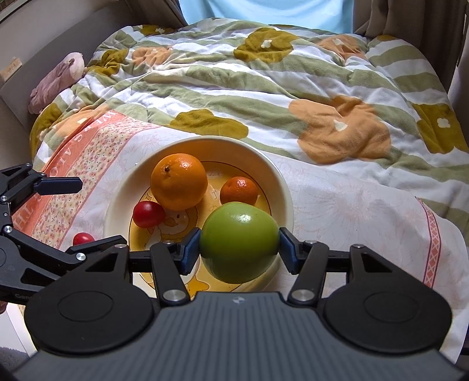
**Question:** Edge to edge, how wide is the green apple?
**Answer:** Around 4.6 cm.

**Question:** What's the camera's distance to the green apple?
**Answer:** Around 11.4 cm.

